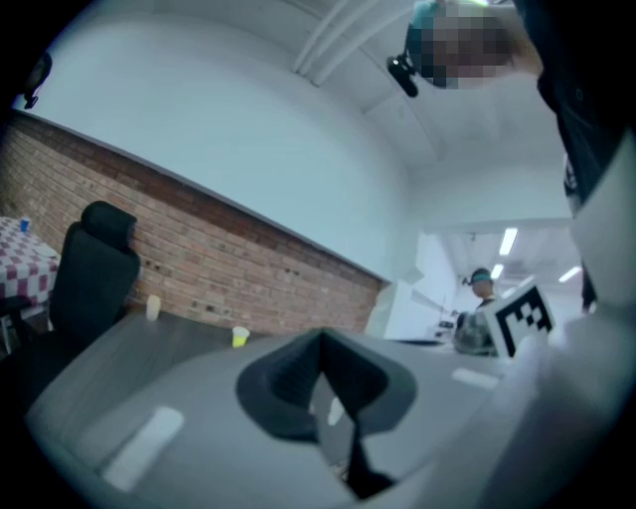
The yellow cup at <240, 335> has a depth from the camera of 0.57 m.
